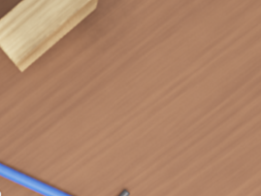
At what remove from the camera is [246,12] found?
1.432ft

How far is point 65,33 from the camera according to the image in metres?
0.405

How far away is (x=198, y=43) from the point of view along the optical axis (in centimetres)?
42.8

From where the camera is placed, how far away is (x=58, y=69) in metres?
0.406

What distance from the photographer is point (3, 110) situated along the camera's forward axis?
396 millimetres
